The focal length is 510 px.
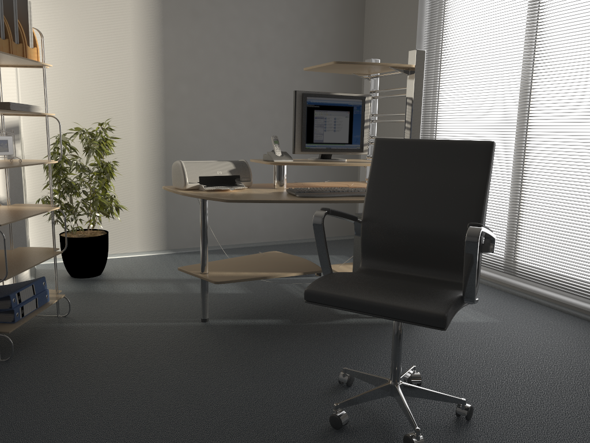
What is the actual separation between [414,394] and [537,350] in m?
0.99

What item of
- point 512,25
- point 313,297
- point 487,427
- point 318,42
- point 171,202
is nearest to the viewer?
point 313,297

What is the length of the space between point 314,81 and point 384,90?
1.58 m

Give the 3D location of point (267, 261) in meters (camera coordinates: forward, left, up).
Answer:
(3.13, 0.17, -0.25)

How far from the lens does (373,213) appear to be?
2.12 metres

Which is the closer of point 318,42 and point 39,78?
point 39,78

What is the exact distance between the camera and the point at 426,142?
2.08 metres

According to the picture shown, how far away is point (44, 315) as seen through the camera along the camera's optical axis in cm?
291

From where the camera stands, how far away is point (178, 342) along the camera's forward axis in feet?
8.48

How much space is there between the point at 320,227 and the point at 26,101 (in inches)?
119

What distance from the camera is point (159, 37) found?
415 centimetres

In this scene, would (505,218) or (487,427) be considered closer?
(487,427)

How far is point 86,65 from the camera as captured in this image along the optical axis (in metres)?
3.95

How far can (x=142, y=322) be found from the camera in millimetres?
2852

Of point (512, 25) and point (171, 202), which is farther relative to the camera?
point (171, 202)

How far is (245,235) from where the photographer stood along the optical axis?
4769 millimetres

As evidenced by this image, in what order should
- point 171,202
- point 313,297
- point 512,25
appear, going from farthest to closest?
1. point 171,202
2. point 512,25
3. point 313,297

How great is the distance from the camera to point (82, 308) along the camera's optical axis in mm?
3049

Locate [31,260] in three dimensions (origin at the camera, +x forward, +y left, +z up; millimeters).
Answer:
(2625, 1351, -200)

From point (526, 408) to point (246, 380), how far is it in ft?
3.77

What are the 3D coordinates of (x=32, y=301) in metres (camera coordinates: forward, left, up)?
(2.58, 1.32, -0.41)

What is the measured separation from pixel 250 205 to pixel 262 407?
9.51ft

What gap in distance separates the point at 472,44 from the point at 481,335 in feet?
7.80
